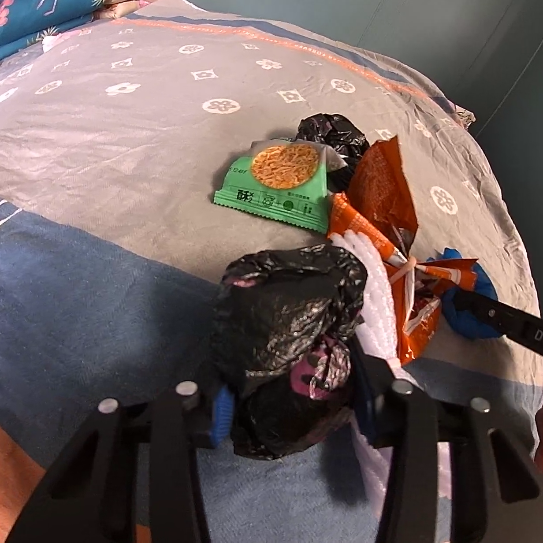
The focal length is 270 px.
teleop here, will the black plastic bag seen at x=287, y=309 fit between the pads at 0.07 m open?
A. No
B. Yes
B. Yes
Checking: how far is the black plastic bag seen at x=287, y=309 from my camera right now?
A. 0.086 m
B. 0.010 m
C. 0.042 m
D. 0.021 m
A. 0.086 m
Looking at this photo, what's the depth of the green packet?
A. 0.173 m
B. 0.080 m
A. 0.173 m
